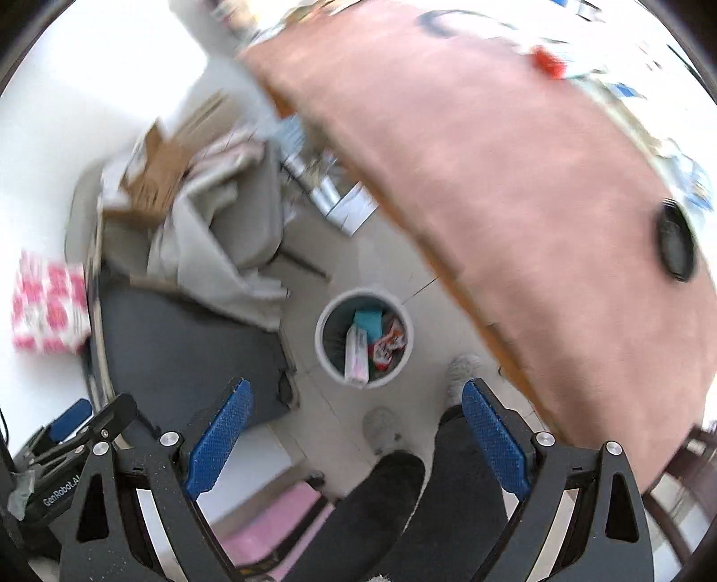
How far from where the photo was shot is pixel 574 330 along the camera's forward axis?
0.17 meters

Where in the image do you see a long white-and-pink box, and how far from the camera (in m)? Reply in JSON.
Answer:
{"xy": [356, 357], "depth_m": 0.690}

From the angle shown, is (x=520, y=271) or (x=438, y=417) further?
(x=438, y=417)

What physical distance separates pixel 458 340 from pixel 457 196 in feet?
2.39

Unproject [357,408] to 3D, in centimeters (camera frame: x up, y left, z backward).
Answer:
(-36.0, -0.9, -90.7)

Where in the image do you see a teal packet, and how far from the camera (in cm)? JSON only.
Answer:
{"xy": [368, 322], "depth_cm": 78.9}

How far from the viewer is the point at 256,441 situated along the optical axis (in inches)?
30.86

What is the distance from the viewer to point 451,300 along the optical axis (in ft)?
2.89

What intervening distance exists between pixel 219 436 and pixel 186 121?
893 millimetres

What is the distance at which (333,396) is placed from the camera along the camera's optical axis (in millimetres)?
933

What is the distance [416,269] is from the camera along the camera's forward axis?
92.5 cm

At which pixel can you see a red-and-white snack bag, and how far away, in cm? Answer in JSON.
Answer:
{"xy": [389, 343], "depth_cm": 75.1}

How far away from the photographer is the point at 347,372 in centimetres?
65.4

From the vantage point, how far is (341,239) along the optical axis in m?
1.01

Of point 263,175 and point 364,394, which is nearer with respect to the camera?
point 263,175

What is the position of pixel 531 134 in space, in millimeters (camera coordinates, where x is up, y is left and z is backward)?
(169, -175, -194)

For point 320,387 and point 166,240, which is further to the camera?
point 320,387

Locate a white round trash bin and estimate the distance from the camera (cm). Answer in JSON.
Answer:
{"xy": [324, 354], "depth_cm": 70.1}

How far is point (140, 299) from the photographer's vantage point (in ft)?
1.58

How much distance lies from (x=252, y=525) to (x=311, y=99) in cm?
93.3

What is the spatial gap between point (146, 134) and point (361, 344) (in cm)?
75.6
